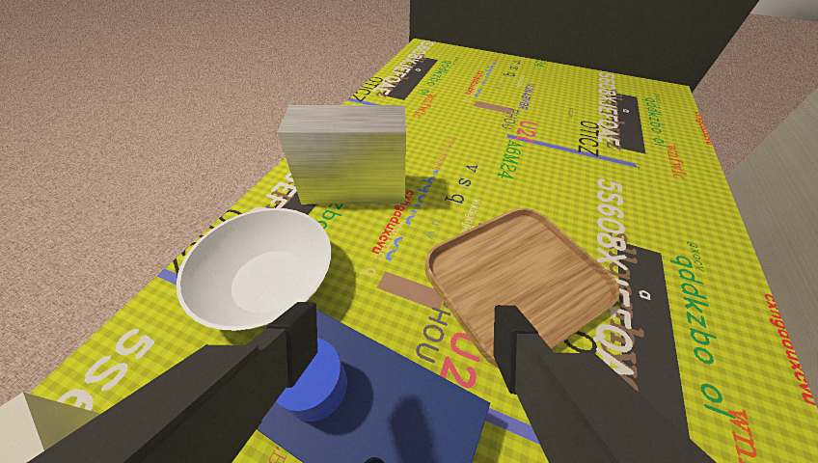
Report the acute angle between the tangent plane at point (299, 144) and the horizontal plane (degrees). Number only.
90
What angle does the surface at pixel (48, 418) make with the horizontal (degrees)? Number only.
90
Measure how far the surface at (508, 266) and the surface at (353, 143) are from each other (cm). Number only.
19.9
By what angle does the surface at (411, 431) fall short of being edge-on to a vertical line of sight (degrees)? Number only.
90
